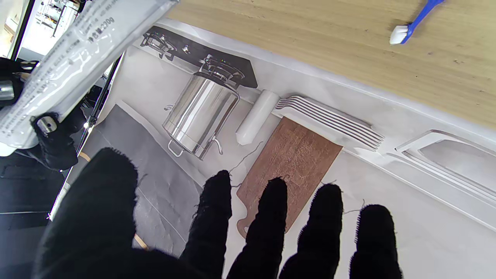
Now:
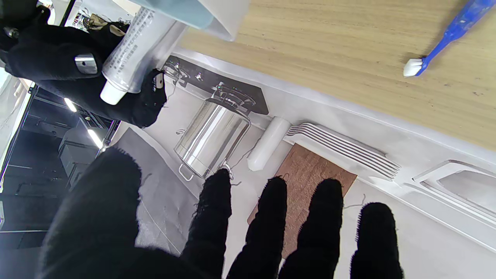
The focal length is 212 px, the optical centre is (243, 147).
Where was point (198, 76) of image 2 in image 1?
[185, 49]
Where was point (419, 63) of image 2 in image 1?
[405, 30]
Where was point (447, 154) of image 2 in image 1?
[430, 124]
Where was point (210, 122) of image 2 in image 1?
[199, 97]
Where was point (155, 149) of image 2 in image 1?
[143, 125]
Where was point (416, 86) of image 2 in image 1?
[402, 55]
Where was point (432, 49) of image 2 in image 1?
[417, 15]
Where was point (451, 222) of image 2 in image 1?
[427, 188]
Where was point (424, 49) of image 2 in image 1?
[410, 15]
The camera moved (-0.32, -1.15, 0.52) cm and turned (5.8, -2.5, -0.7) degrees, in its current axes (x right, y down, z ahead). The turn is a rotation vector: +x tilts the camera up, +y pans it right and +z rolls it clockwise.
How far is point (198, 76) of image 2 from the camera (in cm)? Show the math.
Same point in image 1: (185, 49)
Lens distortion: small
Corrected for the turn = (185, 49) rotated by (-5.8, 2.5, 0.7) degrees = (198, 74)
Disparity in y = 74 - 76 = -2 px, too small to triangulate
Estimated depth: about 80.7 cm
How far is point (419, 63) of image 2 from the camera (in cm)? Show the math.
Same point in image 1: (405, 30)
Lens distortion: small
Corrected for the turn = (405, 30) rotated by (-5.8, 2.5, 0.7) degrees = (413, 55)
Disparity in y = 55 - 63 = -8 px, too small to triangulate
Estimated depth: about 24.3 cm
